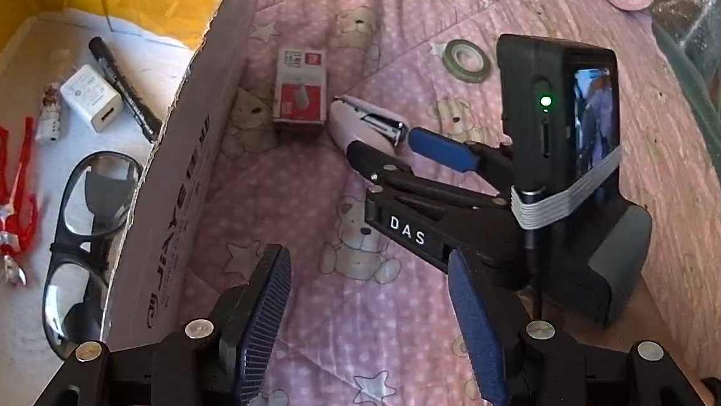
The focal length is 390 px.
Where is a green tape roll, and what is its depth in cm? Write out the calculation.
Position in the image: (466, 56)
Endpoints: (447, 42), (484, 80)
Size in pixels = sqrt((484 - 447)**2 + (80 - 42)**2) = 53 px
Physical size ~ 5.2 cm
Depth = focal length * physical size / size in pixels = 390 * 5.2 / 53 = 38.3 cm
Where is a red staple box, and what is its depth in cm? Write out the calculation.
Position in the image: (299, 90)
Endpoints: (275, 86), (326, 91)
Size in pixels = sqrt((326 - 275)**2 + (91 - 86)**2) = 51 px
Physical size ~ 3.8 cm
Depth = focal length * physical size / size in pixels = 390 * 3.8 / 51 = 29.1 cm
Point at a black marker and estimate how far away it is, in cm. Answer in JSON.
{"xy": [124, 87], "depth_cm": 23.9}
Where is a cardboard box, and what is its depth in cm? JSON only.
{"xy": [194, 139], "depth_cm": 17.0}
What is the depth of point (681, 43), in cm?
68.8
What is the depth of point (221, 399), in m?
0.063
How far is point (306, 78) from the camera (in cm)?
28.6
